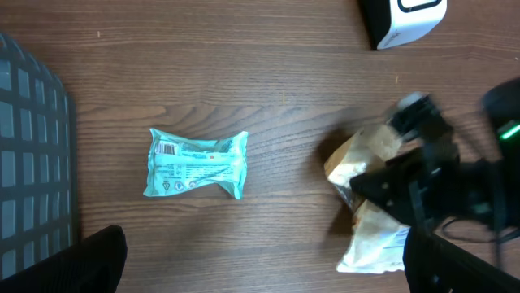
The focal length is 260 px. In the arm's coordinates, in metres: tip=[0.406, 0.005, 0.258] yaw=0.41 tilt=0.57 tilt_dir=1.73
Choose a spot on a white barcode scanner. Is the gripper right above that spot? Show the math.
White barcode scanner: pixel (400, 19)
Where the gripper would land: (229, 192)
Error right in the image ≈ 0.217 m
Error up in the image ≈ 0.228 m
Image right, in the arm's axes = (cos(yaw), sin(yaw)) = (cos(0.41), sin(0.41)) = (0.917, 0.399)
Image up, in the arm's axes = (-sin(yaw), cos(yaw)) = (-0.399, 0.917)
Move = error right × image right + error up × image up = 0.217 × (0.917, 0.399) + 0.228 × (-0.399, 0.917) = (0.108, 0.296) m
Target = tip + move = (0.406, 0.005) + (0.108, 0.296) = (0.514, 0.301) m
Length of the move = √(0.108² + 0.296²) = 0.315 m
Lined up (within 0.02 m)? 0.315 ≥ 0.02, so no
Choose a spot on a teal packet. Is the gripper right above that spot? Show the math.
Teal packet: pixel (190, 163)
Where the gripper would land: (229, 192)
Error right in the image ≈ -0.048 m
Error up in the image ≈ 0.034 m
Image right, in the arm's axes = (cos(yaw), sin(yaw)) = (cos(0.41), sin(0.41)) = (0.917, 0.399)
Image up, in the arm's axes = (-sin(yaw), cos(yaw)) = (-0.399, 0.917)
Move = error right × image right + error up × image up = -0.048 × (0.917, 0.399) + 0.034 × (-0.399, 0.917) = (-0.058, 0.012) m
Target = tip + move = (0.406, 0.005) + (-0.058, 0.012) = (0.348, 0.017) m
Length of the move = √((-0.058)² + 0.012²) = 0.059 m
Lined up (within 0.02 m)? 0.059 ≥ 0.02, so no
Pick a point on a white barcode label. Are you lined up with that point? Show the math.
White barcode label: pixel (165, 147)
Where the gripper would land: (229, 192)
Error right in the image ≈ -0.079 m
Error up in the image ≈ 0.054 m
Image right, in the arm's axes = (cos(yaw), sin(yaw)) = (cos(0.41), sin(0.41)) = (0.917, 0.399)
Image up, in the arm's axes = (-sin(yaw), cos(yaw)) = (-0.399, 0.917)
Move = error right × image right + error up × image up = -0.079 × (0.917, 0.399) + 0.054 × (-0.399, 0.917) = (-0.094, 0.018) m
Target = tip + move = (0.406, 0.005) + (-0.094, 0.018) = (0.312, 0.023) m
Length of the move = √((-0.094)² + 0.018²) = 0.096 m
Lined up (within 0.02 m)? 0.096 ≥ 0.02, so no
